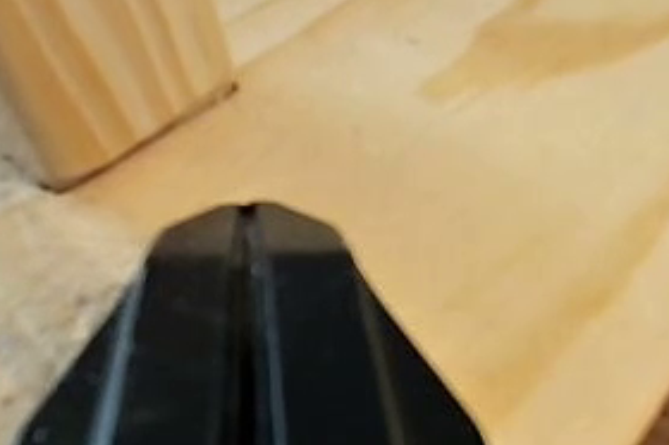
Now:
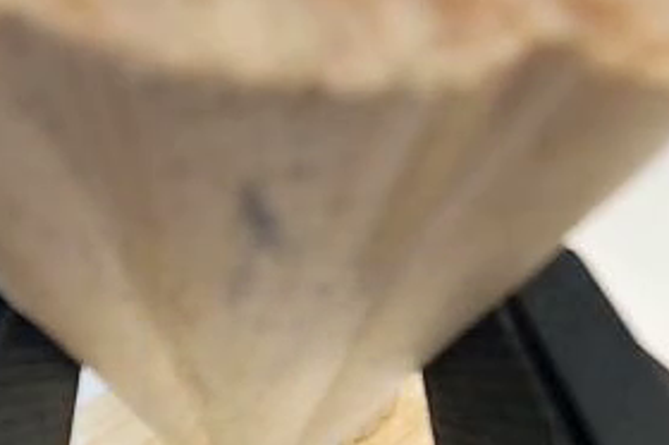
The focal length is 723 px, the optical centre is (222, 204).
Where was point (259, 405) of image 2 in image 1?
moved
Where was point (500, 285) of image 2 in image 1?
moved
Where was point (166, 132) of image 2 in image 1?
moved
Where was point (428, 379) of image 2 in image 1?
on the gripper
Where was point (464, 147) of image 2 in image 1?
moved
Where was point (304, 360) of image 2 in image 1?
moved
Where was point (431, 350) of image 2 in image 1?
on the gripper
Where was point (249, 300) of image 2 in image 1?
moved
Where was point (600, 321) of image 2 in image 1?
on the gripper
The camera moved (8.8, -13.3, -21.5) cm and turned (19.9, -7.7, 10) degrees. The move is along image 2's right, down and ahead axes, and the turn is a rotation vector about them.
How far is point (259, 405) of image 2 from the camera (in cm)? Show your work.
Same point in image 1: it moved, so can't triangulate
Estimated depth ≈ 8.8 cm
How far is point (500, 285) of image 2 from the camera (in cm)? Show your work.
Same point in image 1: it moved, so can't triangulate
Estimated depth ≈ 6.6 cm
